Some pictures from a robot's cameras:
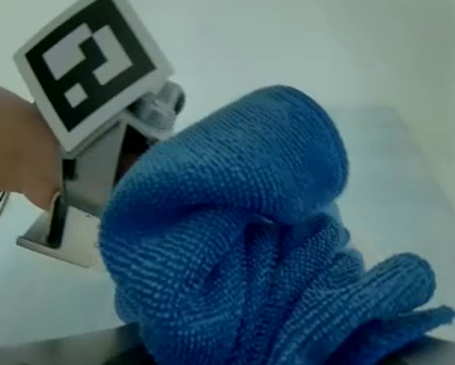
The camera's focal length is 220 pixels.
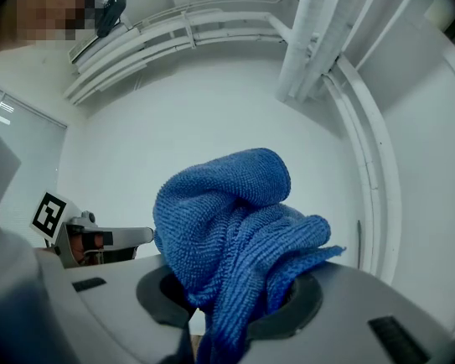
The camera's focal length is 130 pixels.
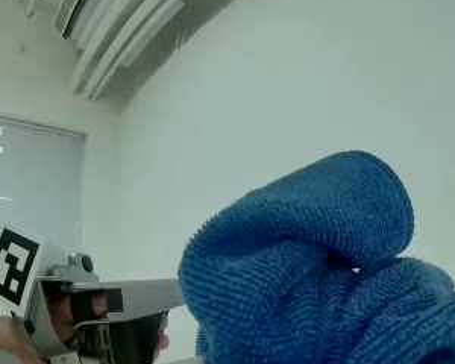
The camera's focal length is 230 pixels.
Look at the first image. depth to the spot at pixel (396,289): 5.4 cm.
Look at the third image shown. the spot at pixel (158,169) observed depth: 154.1 cm.
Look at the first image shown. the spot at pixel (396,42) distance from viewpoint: 31.7 cm.
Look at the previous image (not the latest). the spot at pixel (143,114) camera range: 110.6 cm.
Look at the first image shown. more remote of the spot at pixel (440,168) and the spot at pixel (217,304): The spot at pixel (440,168).
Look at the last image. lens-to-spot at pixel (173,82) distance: 165.3 cm.
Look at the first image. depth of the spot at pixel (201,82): 54.3 cm.
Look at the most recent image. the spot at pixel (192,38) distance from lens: 165.3 cm.
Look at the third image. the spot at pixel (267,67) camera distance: 100.4 cm.
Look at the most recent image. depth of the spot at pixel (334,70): 75.0 cm.
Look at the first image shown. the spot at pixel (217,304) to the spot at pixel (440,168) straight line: 58.0 cm.
